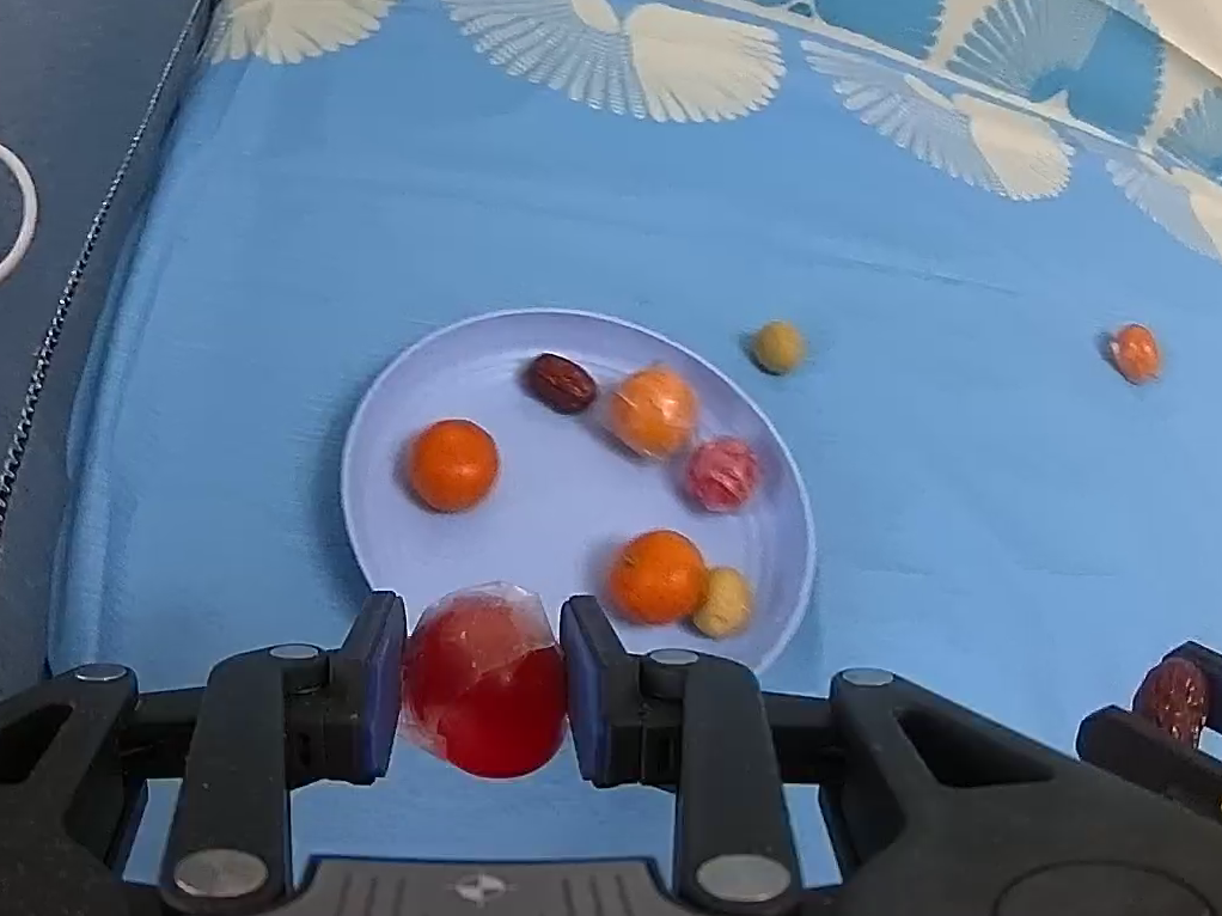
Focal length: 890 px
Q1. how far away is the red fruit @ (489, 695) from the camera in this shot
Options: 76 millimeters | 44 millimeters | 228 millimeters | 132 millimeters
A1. 132 millimeters

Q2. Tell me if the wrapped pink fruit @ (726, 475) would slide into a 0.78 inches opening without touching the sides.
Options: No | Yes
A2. No

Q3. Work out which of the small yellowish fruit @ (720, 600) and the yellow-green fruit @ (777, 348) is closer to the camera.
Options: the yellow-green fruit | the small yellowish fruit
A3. the small yellowish fruit

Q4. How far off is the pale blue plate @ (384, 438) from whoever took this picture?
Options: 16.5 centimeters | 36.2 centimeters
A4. 36.2 centimeters

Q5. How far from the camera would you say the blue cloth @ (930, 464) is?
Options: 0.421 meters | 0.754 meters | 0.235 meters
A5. 0.421 meters

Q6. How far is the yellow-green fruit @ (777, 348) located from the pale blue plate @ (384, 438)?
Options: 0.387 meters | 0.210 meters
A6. 0.210 meters

